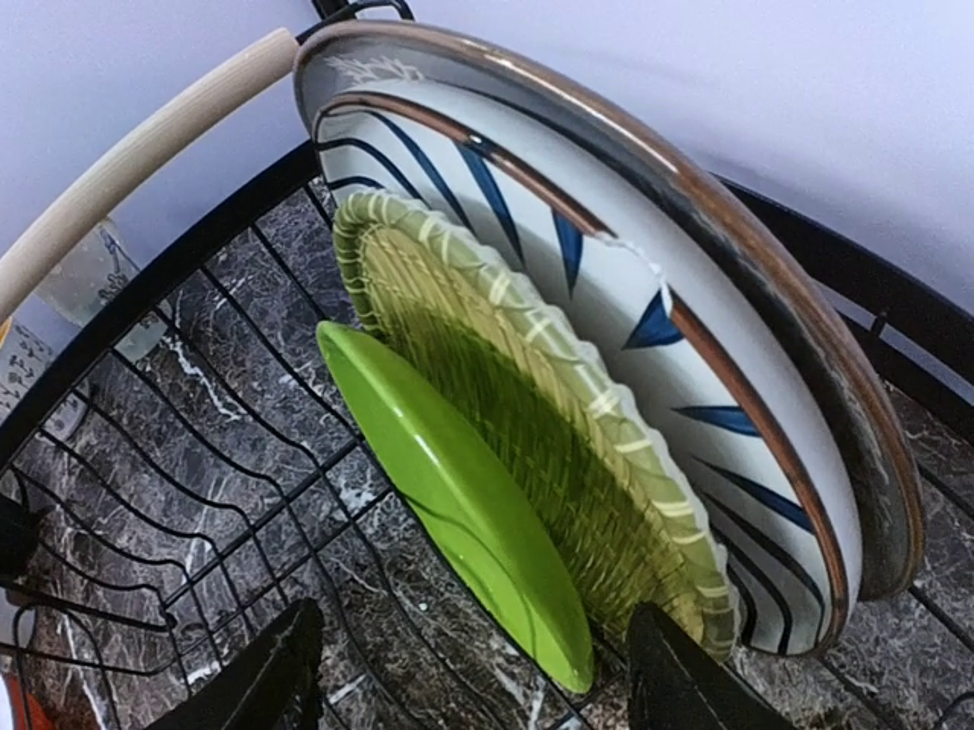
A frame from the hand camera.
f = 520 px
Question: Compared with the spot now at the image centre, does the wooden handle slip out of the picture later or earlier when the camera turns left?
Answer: later

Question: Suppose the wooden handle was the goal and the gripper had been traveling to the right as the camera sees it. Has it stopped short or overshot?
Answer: overshot

